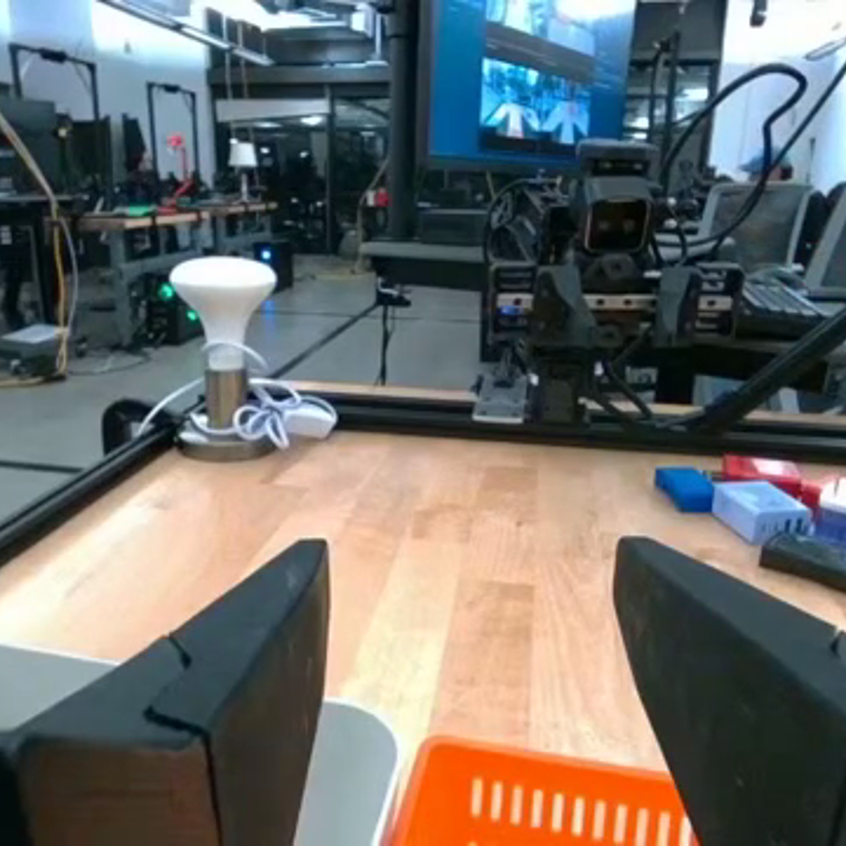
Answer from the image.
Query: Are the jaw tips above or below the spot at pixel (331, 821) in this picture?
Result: In the picture, the jaw tips are above the spot at pixel (331, 821).
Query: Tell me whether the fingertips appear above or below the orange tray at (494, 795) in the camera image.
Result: In the camera image, the fingertips are above the orange tray at (494, 795).
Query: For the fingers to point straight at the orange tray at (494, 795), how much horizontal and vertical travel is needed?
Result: You point straight at the orange tray at (494, 795) after moving 22 millimetres to the right and 148 millimetres down.
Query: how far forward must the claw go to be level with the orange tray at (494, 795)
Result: Ignoring sideways offset, the orange tray at (494, 795) is ahead of the fingertips along the gripper's axis by 103 millimetres.
